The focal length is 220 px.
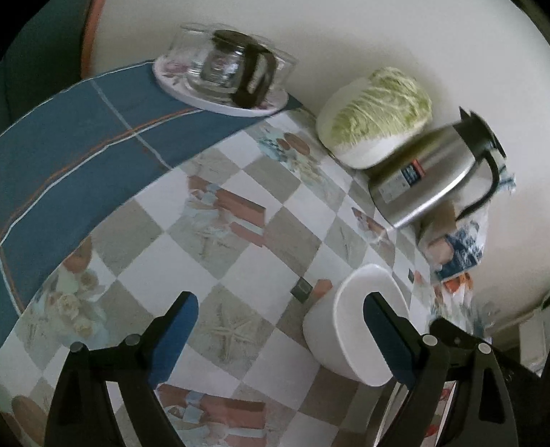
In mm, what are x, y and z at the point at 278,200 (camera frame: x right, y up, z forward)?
(5, 28, 270)

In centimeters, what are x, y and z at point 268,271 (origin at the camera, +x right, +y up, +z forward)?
(-0.7, -4.8, 21.6)

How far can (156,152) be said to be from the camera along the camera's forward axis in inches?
8.60

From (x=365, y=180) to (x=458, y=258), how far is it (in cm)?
27.2

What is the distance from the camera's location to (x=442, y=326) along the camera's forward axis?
0.435ft

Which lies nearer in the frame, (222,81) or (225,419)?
(225,419)

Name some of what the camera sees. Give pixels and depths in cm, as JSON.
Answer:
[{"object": "white square bowl", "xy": [348, 332], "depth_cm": 22.3}]

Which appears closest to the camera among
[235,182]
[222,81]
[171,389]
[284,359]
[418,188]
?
[171,389]

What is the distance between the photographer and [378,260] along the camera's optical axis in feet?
1.020

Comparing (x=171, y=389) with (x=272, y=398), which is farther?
(x=272, y=398)

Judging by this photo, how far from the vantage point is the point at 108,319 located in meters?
0.124

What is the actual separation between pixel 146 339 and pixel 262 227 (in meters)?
0.181

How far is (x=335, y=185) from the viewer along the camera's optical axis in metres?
0.349

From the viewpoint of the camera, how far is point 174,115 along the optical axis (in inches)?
10.18

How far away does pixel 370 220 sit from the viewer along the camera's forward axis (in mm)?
356

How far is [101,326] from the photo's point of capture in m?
0.118

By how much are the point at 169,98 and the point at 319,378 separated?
41.7cm

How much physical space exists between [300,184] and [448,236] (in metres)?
0.329
